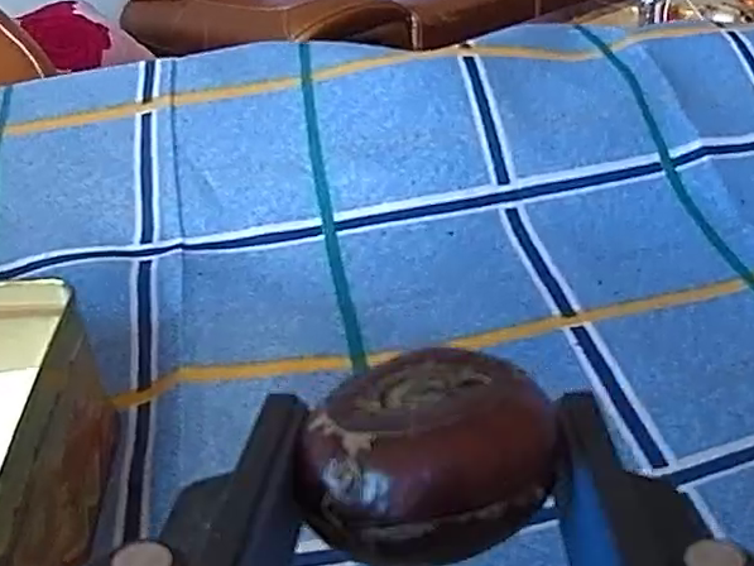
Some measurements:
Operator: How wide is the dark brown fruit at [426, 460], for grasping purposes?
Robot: 3.6cm.
